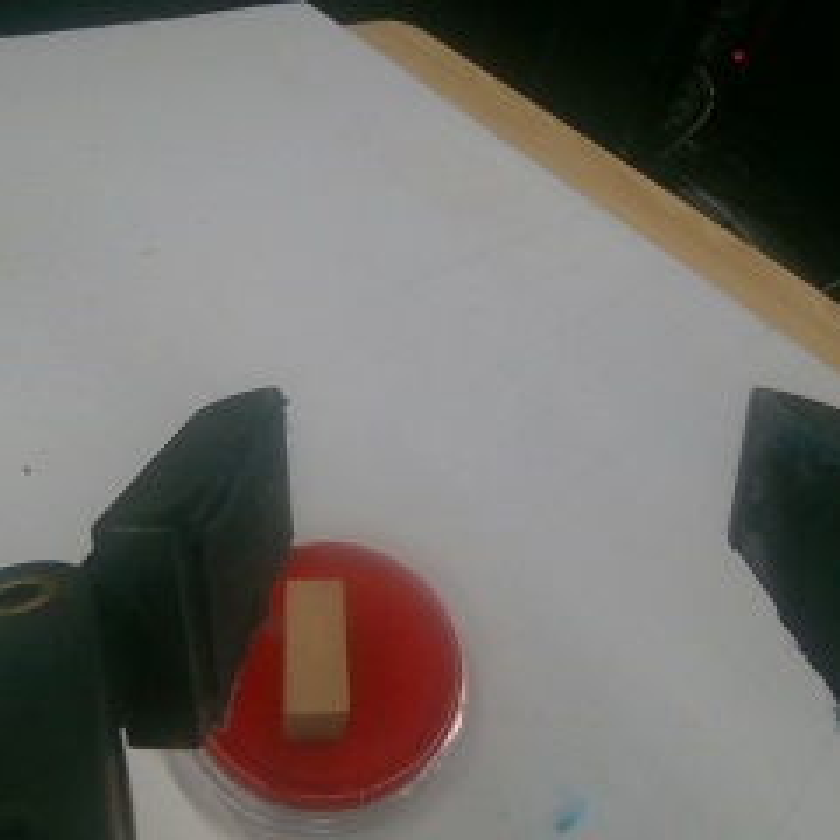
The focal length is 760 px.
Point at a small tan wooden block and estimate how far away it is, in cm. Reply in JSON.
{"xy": [316, 677], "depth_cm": 18.2}
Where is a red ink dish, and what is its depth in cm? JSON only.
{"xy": [299, 785], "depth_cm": 18.6}
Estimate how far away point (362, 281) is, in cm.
34.4
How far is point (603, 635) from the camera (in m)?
0.25
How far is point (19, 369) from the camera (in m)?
0.27
